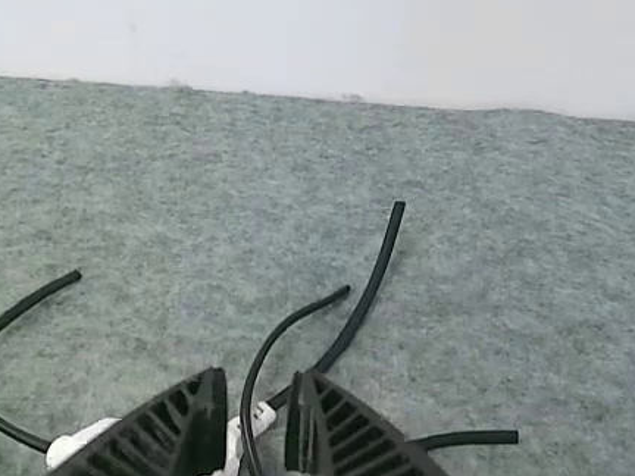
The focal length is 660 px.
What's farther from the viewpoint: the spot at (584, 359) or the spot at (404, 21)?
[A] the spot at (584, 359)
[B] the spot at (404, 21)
B
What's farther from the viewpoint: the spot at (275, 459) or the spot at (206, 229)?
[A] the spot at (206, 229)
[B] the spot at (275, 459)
A
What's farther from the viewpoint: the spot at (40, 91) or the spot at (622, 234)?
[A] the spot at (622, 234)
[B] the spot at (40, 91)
B
